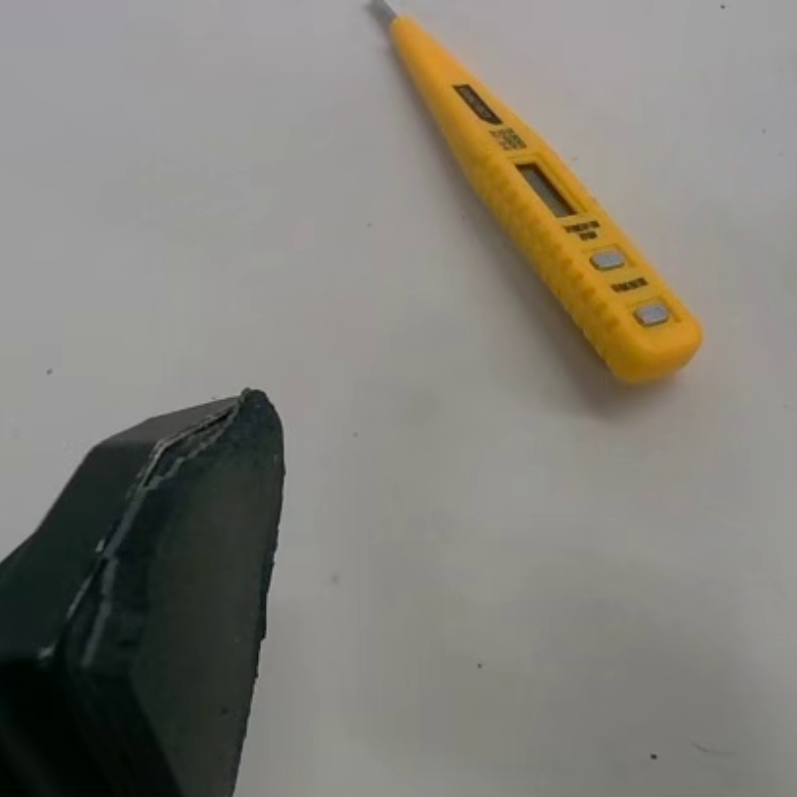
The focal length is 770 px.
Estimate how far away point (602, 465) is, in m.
0.152
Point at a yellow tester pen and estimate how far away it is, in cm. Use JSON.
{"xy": [615, 298], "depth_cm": 15.1}
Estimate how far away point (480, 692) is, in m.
0.129
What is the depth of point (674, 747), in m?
0.115
